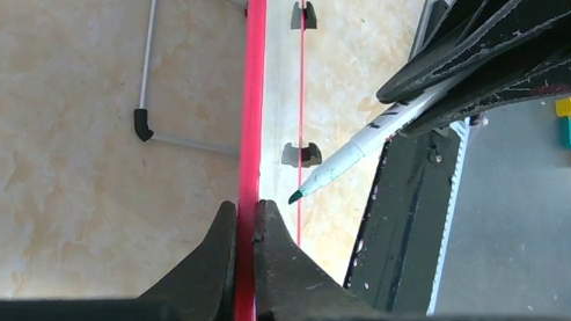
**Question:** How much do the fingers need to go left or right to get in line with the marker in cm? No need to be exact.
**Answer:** 6 cm right

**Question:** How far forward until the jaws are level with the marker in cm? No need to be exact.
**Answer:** approximately 6 cm

